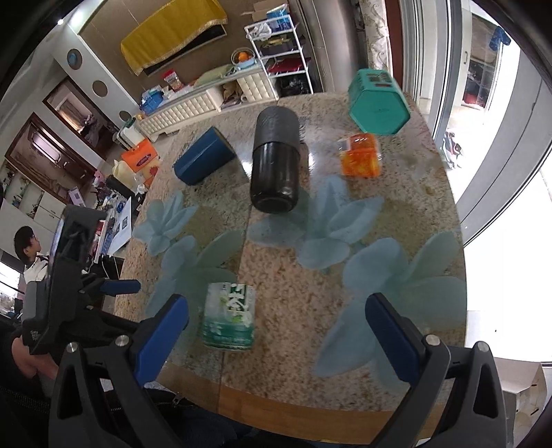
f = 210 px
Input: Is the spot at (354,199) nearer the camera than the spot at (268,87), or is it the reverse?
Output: spot at (354,199)
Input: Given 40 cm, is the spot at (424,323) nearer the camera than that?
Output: Yep
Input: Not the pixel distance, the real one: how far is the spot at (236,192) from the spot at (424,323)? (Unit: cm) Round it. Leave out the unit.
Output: 35
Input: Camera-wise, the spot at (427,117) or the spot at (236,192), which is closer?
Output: spot at (236,192)
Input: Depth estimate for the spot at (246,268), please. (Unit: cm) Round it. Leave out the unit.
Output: 30
